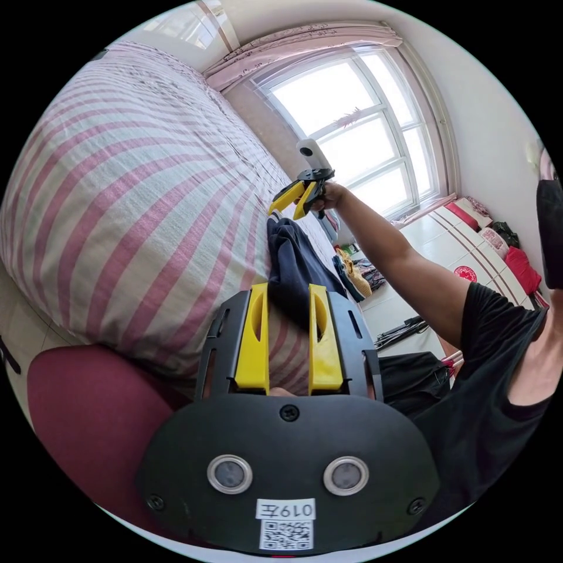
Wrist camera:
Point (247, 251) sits 23.6 centimeters from the camera.
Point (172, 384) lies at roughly 17.3 centimeters from the camera.
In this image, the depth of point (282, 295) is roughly 20.3 centimeters.
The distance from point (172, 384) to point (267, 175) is 96.0 centimeters.
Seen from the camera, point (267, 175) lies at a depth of 78.3 centimeters.
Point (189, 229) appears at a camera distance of 14.6 centimeters.
